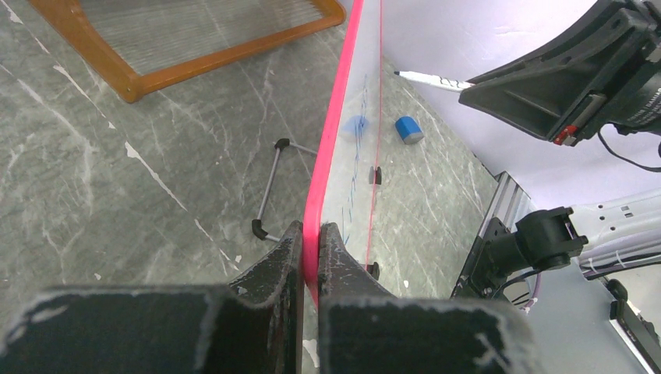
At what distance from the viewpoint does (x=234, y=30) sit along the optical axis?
1.769 feet

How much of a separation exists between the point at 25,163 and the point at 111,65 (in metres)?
0.139

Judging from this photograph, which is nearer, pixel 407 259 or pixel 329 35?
pixel 407 259

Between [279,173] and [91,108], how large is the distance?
0.222 meters

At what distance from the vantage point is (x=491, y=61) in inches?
28.12

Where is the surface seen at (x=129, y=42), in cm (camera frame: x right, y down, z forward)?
(-25.6, -18.7, 42.4)

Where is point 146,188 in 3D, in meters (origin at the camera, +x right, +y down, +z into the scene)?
(-0.192, 0.000, 0.352)

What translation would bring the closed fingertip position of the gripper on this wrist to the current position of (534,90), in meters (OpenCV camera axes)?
(0.171, -0.097, 0.119)

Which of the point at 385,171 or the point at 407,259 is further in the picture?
the point at 385,171

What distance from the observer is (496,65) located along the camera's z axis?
71.3cm

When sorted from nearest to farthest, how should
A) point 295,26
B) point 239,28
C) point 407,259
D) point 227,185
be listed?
1. point 227,185
2. point 407,259
3. point 239,28
4. point 295,26

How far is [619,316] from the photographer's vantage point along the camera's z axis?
74.3 centimetres

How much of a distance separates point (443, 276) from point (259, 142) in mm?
348

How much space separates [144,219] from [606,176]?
0.856 metres

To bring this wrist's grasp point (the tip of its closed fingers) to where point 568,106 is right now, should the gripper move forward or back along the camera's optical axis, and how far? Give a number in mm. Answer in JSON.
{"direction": "forward", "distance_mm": 113}

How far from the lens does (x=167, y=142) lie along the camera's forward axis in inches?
15.26

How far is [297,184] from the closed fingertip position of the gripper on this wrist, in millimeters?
318

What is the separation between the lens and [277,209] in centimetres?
42.7

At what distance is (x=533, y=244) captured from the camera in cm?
51.5

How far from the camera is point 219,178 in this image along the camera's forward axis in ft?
1.318

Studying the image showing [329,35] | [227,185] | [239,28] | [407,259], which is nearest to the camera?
[227,185]

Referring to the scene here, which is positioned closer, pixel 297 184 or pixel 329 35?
pixel 297 184

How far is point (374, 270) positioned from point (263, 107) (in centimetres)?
27.9

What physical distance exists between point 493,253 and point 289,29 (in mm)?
536

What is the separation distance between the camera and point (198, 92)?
44.4cm

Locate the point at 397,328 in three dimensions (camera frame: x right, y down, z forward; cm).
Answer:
(0.6, 1.3, 3.2)

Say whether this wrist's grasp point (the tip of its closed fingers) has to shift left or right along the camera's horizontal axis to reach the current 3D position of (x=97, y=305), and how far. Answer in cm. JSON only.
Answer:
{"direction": "left", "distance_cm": 1.7}
